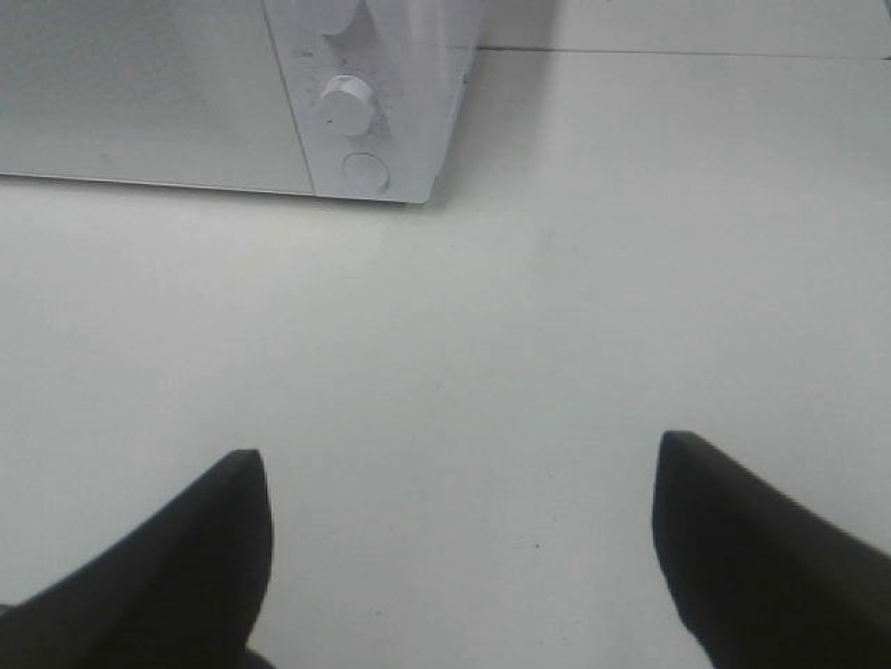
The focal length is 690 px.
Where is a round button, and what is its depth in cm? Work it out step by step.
Position in the image: (348, 105)
Edges: (323, 93), (373, 118)
Span in pixels = sqrt((373 - 323)**2 + (118 - 93)**2) = 56 px
Real span ~ 3.6 cm
Distance from the camera = focal length * real span / span in pixels = 690 * 3.6 / 56 = 44.4 cm
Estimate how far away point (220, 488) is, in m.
0.101
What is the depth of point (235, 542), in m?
0.111
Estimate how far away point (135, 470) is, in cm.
41.9
